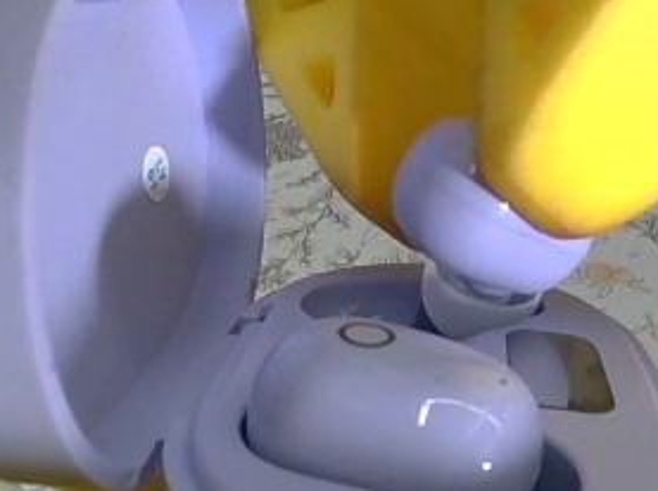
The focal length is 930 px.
Which side should I shove the lilac charging case at (86,190) from, left or right, so it slides out of the frame across the more distant side edge?

Left.

Suppose the wrist-camera picture is spun 180 degrees. Of the lid at (155,122) or the lilac earbud at (364,404), which ends up closer to the image's bottom?

The lid.

A crop window is centered on the lilac earbud at (364,404). To re-center it on the lid at (155,122), which way should it slide, right or left?

Left.

Seen from the camera, is the motion right or left when the hand shifts sideways from where the lilac earbud at (364,404) is to where the lid at (155,122) is?

Left.

In a y-up frame laid over the photo, is the y component of the offset vector from the lid at (155,122) toward the lilac earbud at (364,404) positive or negative?

Negative.

